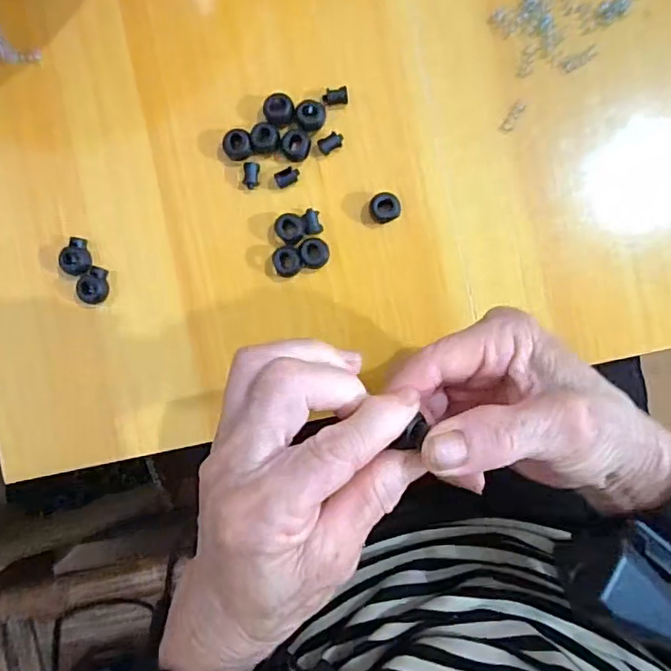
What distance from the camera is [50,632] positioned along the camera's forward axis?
24.31 inches

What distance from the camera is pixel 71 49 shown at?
34.2cm

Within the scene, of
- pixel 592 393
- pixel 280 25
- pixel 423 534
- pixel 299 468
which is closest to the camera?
pixel 299 468

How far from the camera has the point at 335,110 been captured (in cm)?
33.0

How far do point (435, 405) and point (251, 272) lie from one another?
0.135 m

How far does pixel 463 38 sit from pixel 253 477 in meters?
0.279

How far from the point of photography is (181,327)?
0.336 metres

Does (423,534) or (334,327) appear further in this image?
(423,534)

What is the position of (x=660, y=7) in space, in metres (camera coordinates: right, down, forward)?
(0.185, -0.187, 0.321)

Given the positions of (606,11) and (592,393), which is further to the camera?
(606,11)

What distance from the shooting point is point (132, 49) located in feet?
1.116

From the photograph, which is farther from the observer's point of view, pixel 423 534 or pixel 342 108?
pixel 423 534

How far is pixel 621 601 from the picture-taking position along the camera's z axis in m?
0.234

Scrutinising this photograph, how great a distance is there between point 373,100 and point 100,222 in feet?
0.586

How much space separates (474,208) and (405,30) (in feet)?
0.370

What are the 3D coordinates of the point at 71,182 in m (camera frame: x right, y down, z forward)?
(-0.161, -0.093, 0.343)

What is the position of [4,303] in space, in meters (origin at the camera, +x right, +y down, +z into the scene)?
(-0.200, -0.019, 0.341)

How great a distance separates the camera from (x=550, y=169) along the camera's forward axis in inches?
12.87

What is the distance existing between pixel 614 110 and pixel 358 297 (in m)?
0.183

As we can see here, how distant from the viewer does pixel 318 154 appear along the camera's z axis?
1.085ft

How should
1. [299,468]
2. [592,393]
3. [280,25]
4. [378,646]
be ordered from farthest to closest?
[280,25]
[378,646]
[592,393]
[299,468]

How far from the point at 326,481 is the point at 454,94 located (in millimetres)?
244

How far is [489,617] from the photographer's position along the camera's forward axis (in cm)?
30.9
